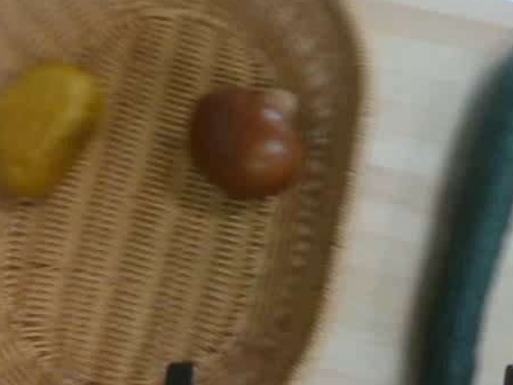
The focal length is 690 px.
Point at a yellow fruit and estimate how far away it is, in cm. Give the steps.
Pixel: (38, 124)
Endpoints: (4, 189), (69, 65)
Size in pixels = √((69 − 4)² + (189 − 65)²) = 140 px
Real size ≈ 8.7 cm
Depth = focal length × real size / size in pixels = 690 × 8.7 / 140 = 42.9 cm
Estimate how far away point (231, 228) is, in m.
0.46
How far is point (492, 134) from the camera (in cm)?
45.2
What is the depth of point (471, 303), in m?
0.43
